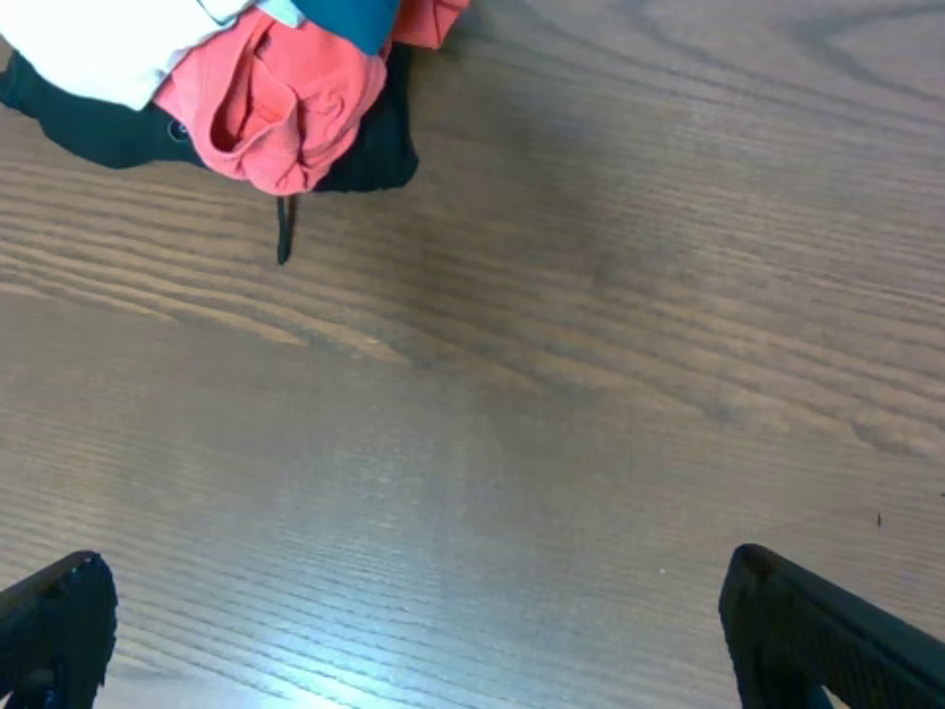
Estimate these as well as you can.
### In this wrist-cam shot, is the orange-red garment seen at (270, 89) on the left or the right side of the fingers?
left

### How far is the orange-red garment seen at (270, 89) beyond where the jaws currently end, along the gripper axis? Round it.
9 inches

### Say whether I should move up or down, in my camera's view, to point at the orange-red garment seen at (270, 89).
up

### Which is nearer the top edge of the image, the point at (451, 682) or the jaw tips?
the jaw tips

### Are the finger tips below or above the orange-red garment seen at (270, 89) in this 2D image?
below

